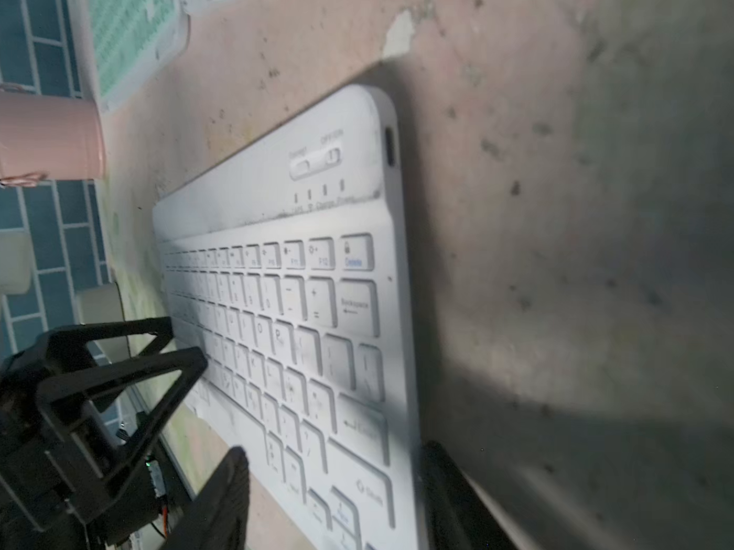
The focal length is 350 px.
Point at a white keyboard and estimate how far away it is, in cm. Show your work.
Position in the image: (282, 248)
Opposite edges: (271, 133), (302, 530)
Size in the image = sqrt((302 - 271)**2 + (530 - 133)**2) = 398 px
True size ~ 14.2 cm
Depth = focal length * true size / size in the image = 350 * 14.2 / 398 = 12.5 cm
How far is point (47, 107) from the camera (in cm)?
38.9
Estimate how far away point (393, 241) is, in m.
0.084
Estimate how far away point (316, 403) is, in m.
0.118
